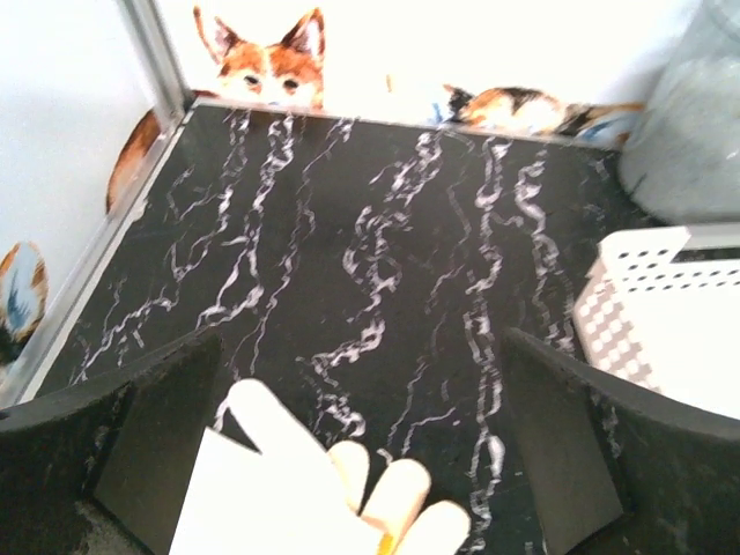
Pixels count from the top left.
The white-and-yellow glove at x=301, y=486, left or right of the fingertips, and how much?
1. left by 1.5 inches
2. right by 1.5 inches
1
From where this photo was taken, how far away is the white-and-yellow glove at x=301, y=486?
1. 2.8 inches
2. 7.2 inches
3. 11.6 inches
4. 4.5 inches
3
